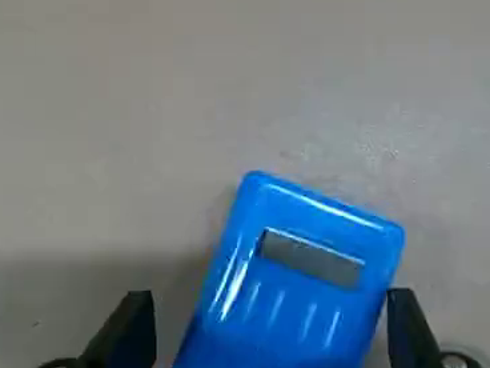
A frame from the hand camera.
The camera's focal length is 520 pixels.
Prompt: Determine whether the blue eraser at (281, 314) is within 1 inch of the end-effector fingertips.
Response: Yes.

